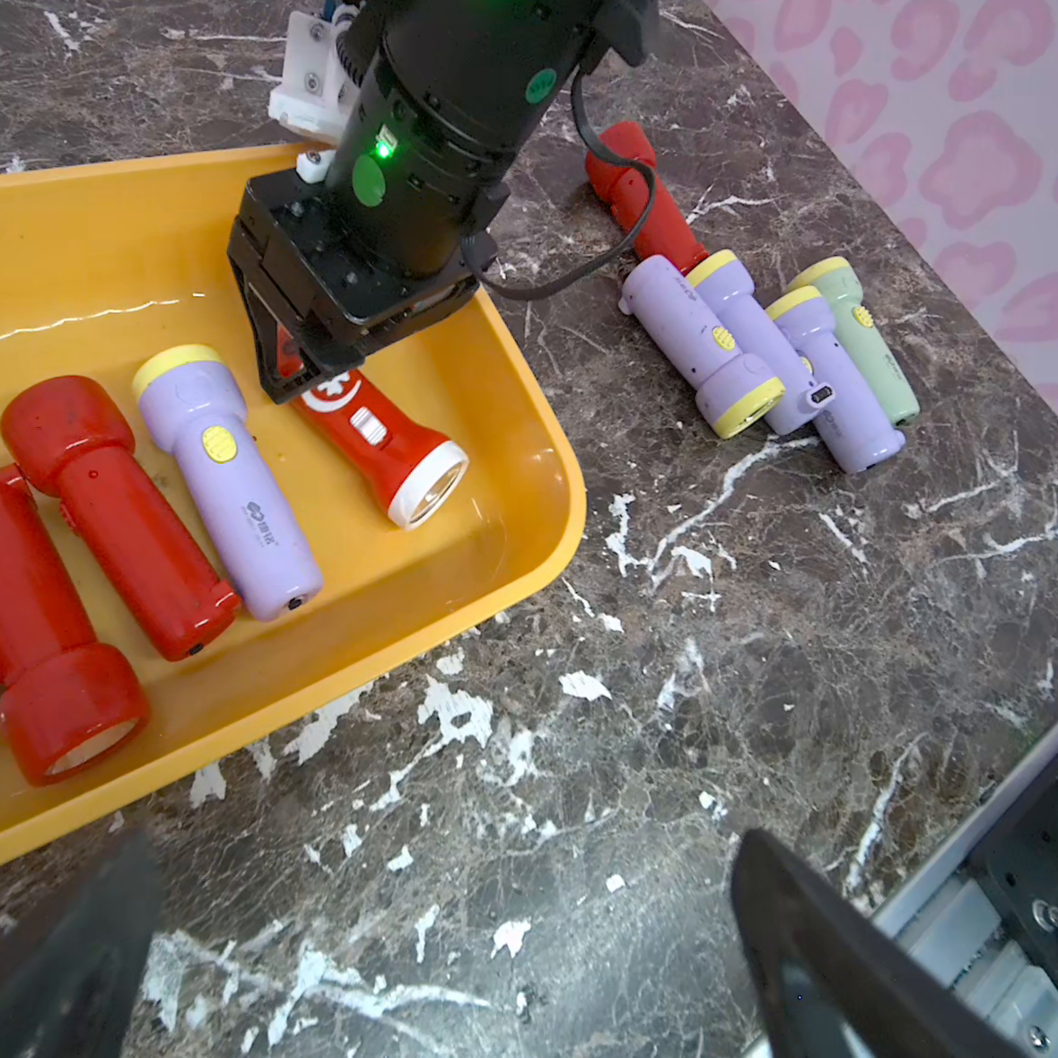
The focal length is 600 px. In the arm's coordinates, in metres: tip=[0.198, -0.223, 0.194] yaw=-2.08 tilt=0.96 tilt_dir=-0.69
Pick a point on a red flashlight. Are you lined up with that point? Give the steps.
Red flashlight: pixel (392, 440)
Spot straight below the gripper: (333, 847)
Error right in the picture: about 0.011 m
Error up in the picture: about 0.163 m
Picture right, in the arm's axes = (cos(yaw), sin(yaw)) = (cos(-2.08), sin(-2.08)) = (-0.487, -0.873)
Picture up, in the arm's axes = (-sin(yaw), cos(yaw)) = (0.873, -0.487)
Move = error right * picture right + error up * picture up = 0.011 * (-0.487, -0.873) + 0.163 * (0.873, -0.487) = (0.137, -0.089) m
Goal = tip + move = (0.198, -0.223) + (0.137, -0.089) = (0.335, -0.312) m
Length of the move = sqrt(0.137^2 + (-0.089)^2) = 0.163 m
Lined up (within 0.02 m)? 0.163 >= 0.02, so no
